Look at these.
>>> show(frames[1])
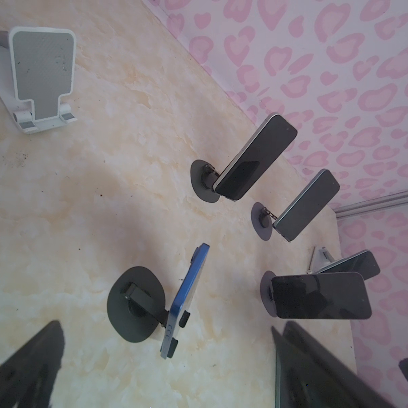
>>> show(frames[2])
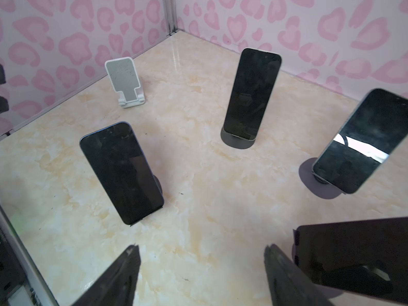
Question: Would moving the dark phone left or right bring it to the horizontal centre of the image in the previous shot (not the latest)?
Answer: Left

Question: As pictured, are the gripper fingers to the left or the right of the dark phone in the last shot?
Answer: Right

